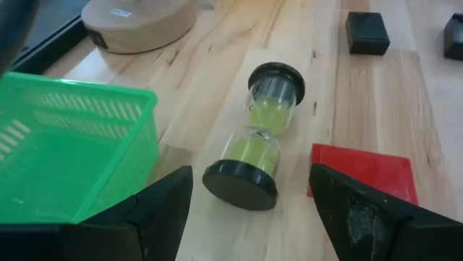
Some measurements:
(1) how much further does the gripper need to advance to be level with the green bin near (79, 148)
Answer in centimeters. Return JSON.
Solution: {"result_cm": 8.5}
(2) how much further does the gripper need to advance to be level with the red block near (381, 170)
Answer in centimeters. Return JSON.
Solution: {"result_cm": 3.7}
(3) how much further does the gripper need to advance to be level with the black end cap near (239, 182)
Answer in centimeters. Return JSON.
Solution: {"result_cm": 1.6}
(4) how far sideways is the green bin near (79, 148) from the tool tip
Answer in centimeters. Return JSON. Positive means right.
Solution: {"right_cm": -14.1}
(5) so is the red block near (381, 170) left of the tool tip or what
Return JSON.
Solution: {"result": false}
